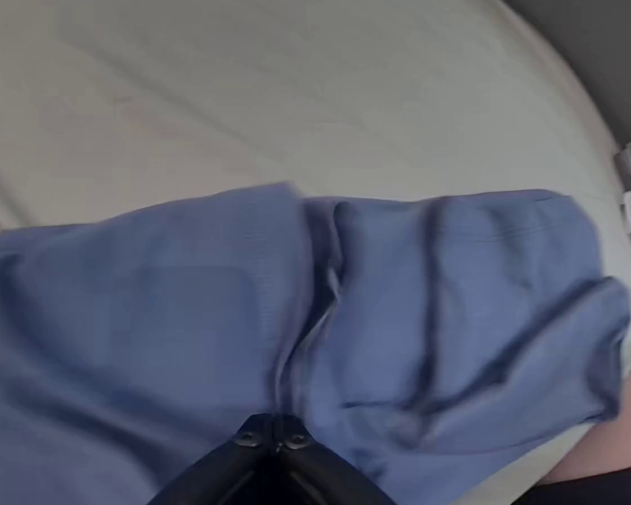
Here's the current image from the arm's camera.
The point at <53, 421> lies at roughly 4 in from the camera.
The point at <270, 335> is at a depth of 5 in.
From the lens, the point at <248, 115> is about 6 in away.
